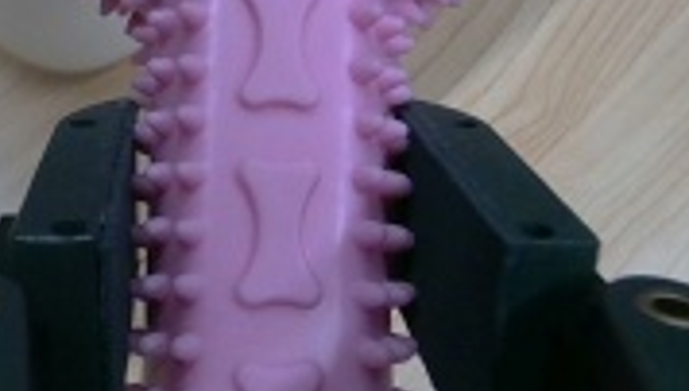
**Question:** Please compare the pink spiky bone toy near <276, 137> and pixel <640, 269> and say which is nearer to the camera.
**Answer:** pink spiky bone toy near <276, 137>

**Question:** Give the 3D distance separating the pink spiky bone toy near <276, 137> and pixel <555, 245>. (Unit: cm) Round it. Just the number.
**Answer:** 3

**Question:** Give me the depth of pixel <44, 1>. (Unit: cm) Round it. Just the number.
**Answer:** 20

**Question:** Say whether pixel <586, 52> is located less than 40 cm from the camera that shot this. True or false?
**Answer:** true

